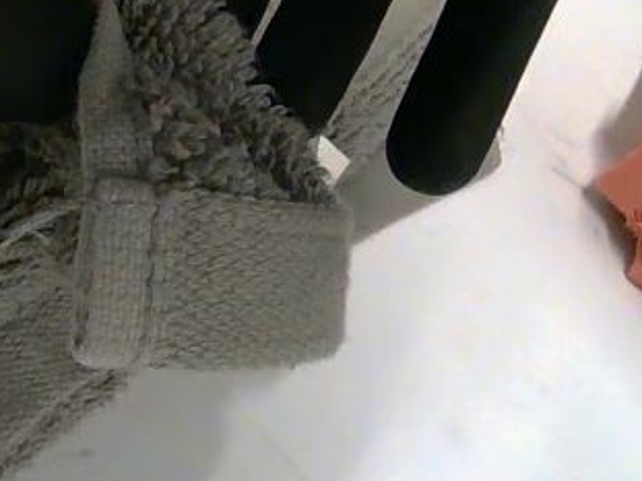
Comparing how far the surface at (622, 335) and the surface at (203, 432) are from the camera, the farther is the surface at (622, 335).
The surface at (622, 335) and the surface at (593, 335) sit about 1.3 cm from each other.
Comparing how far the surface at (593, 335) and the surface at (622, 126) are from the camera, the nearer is the surface at (593, 335).
